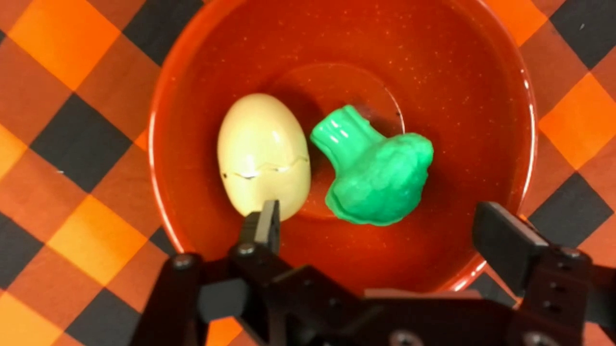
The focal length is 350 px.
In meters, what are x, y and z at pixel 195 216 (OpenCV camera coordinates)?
(-0.053, 0.020, 0.165)

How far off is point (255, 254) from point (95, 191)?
5.53 inches

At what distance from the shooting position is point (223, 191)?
187 mm

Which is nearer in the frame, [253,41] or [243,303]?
[243,303]

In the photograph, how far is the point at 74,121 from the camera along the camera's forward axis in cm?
19.5

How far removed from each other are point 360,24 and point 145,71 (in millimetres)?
116

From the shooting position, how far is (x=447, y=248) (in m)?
0.17

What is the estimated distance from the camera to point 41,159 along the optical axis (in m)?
0.20

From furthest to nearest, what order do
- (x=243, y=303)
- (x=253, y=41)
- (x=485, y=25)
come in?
(x=253, y=41)
(x=485, y=25)
(x=243, y=303)

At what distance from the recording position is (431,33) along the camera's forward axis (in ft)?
0.52

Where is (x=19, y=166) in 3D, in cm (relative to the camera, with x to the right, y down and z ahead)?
(-16.2, -0.3, 19.9)

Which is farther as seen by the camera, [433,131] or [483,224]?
[433,131]

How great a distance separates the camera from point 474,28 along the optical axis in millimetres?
143

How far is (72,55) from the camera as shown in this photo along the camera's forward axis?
7.38 inches

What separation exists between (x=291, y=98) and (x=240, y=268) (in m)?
0.11

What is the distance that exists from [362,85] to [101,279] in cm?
19.4

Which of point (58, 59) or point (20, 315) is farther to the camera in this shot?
point (20, 315)

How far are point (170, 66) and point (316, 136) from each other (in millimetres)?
73

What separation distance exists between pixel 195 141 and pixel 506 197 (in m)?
0.14

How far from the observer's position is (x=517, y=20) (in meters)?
0.19

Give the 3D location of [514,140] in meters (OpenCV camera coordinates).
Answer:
(0.090, -0.014, 0.153)

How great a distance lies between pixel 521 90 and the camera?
0.15 m

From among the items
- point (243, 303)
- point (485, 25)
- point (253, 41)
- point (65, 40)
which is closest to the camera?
point (243, 303)
